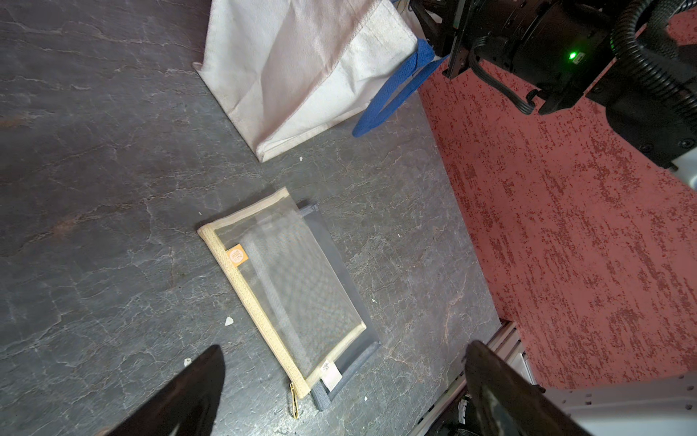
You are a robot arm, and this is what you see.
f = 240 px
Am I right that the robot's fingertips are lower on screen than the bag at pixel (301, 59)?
yes
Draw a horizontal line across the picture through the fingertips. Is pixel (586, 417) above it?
no
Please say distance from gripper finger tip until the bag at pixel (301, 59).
262 millimetres
